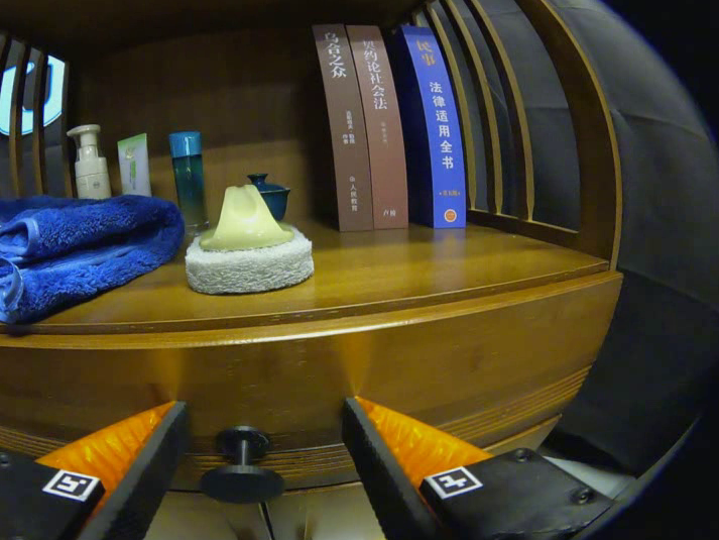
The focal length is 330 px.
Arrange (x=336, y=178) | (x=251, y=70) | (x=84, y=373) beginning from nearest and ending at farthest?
1. (x=84, y=373)
2. (x=336, y=178)
3. (x=251, y=70)

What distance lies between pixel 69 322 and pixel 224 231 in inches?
3.88

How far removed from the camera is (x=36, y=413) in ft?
0.29

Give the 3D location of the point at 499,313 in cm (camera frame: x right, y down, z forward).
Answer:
(6.8, 2.2, 14.6)

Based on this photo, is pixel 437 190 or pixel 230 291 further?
pixel 437 190

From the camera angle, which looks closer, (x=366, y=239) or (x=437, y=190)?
(x=366, y=239)

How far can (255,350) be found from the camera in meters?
0.12

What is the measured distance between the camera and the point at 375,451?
9.5 cm

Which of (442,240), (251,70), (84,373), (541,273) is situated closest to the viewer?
(84,373)

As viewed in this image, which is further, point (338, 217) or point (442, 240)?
point (338, 217)

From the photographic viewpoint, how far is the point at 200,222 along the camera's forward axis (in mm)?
355

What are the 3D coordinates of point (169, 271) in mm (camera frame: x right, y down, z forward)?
(-130, 0, 202)

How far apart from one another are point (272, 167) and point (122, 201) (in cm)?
27.6

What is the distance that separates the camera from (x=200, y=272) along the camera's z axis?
0.16 m

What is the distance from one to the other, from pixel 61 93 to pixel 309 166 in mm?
423

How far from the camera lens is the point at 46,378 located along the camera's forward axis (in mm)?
89

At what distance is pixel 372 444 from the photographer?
0.10m

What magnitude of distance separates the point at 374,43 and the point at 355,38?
21mm

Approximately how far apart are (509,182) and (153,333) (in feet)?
1.11

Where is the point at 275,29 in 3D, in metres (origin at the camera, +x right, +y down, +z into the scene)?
(-0.091, -0.433, 0.373)

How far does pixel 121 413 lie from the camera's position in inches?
4.07

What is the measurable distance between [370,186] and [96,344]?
0.28 meters

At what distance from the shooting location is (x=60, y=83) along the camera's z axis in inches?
10.27
